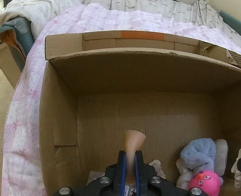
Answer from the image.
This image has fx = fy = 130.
what is distance of the blue plush at 200,152 to the camera
Measure in inches. Use a full sentence.
Relative to the camera, the blue plush at 200,152 sits at a depth of 6.1 inches.

how far away is the blue plush at 200,152 from the pink round toy at 206,180
Measure in inches. Use a full sentence.
The pink round toy at 206,180 and the blue plush at 200,152 sit about 2.3 inches from each other.

What's the depth to the spot at 217,88? Measure in inches. Use a full sentence.
The distance from the camera to the spot at 217,88 is 7.6 inches.

Measure the straight-line distance from the spot at 109,147 to the open cardboard box at 57,106. Measure in inches. Use a full sentence.
The direct distance between the spot at 109,147 and the open cardboard box at 57,106 works out to 3.9 inches.

Tell me which of the spot at 87,114 and the open cardboard box at 57,106 is more distant from the lens. Use a full sentence.
Of the spot at 87,114 and the open cardboard box at 57,106, the more remote from the camera is the spot at 87,114.

Say the depth of the pink round toy at 206,180. Measure in inches. Use a full sentence.
The pink round toy at 206,180 is at a depth of 4.0 inches.

